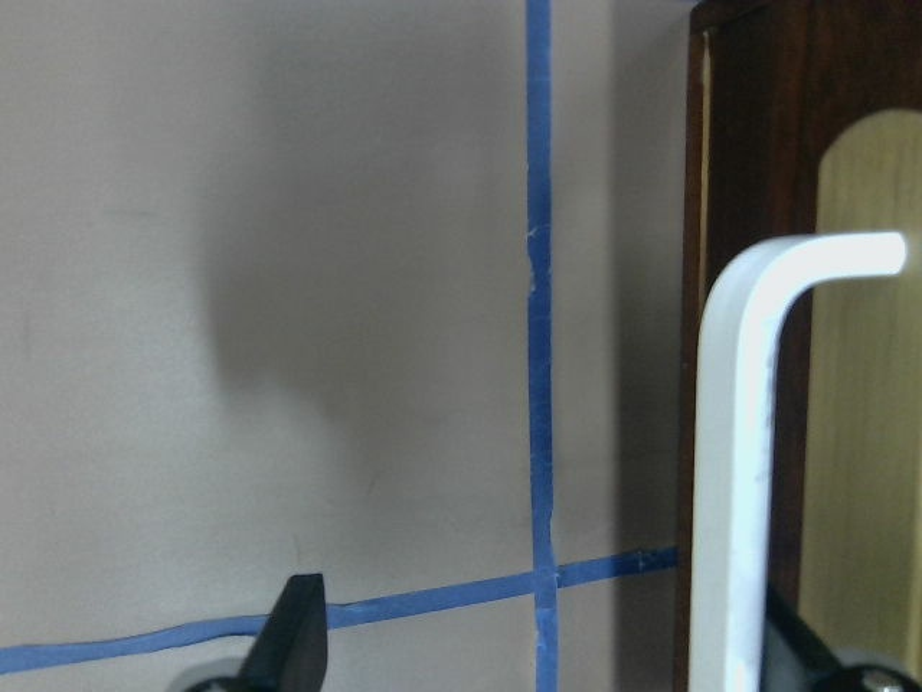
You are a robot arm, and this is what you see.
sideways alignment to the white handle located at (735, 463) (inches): right by 2
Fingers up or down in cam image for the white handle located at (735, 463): up
